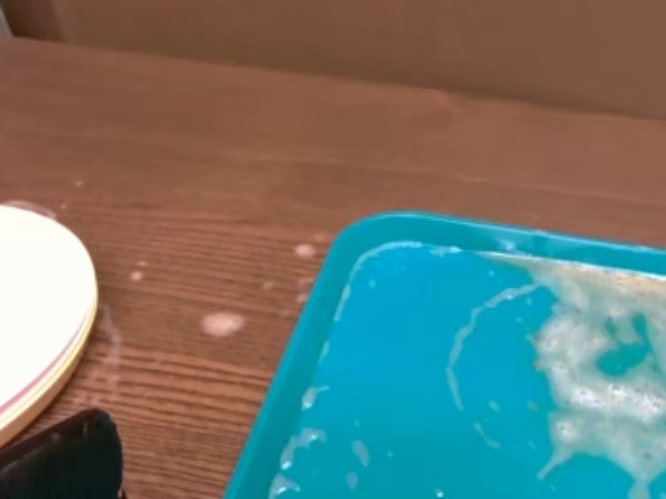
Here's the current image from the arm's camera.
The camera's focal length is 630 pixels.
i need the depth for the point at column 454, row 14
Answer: 566 mm
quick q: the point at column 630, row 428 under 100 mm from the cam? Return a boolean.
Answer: false
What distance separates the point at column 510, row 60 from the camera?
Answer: 575 mm
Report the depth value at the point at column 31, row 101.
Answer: 574 mm
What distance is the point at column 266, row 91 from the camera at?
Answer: 599 mm
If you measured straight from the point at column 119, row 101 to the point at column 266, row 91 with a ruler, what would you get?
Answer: 127 mm
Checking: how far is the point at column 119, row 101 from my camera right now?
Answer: 577 mm
